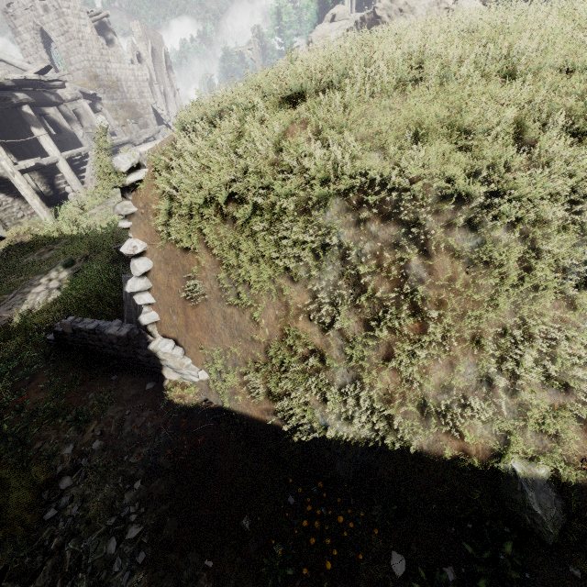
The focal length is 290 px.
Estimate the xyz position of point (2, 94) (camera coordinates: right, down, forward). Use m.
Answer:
(-10.56, -7.20, 10.64)

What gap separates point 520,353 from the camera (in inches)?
86.4

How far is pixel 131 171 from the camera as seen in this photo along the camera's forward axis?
144 inches

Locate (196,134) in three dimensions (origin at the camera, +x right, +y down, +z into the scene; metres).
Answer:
(-1.11, -1.83, 3.37)

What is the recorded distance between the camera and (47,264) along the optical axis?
8.73 metres

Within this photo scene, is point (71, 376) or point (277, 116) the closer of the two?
point (277, 116)

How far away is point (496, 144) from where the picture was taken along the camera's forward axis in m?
2.30

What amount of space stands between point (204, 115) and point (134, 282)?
7.73 ft

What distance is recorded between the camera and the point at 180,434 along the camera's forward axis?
3.86 meters

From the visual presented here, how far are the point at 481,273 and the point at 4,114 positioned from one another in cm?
1919

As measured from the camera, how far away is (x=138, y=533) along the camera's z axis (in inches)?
121

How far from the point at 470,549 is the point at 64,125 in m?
22.2

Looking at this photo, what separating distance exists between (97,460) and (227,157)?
4060mm

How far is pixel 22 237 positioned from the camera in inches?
448

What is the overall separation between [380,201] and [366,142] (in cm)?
52

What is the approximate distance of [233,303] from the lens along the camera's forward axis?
327 cm

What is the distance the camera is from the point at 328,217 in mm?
2768

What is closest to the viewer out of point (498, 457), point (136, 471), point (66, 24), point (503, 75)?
point (498, 457)

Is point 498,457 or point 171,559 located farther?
point 171,559

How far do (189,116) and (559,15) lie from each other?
157 inches

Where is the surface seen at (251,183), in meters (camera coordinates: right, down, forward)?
(-0.41, -1.06, 2.85)

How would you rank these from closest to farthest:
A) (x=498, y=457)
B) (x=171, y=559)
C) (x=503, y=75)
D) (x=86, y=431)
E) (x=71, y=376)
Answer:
(x=498, y=457) < (x=503, y=75) < (x=171, y=559) < (x=86, y=431) < (x=71, y=376)

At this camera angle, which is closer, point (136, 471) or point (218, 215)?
point (218, 215)
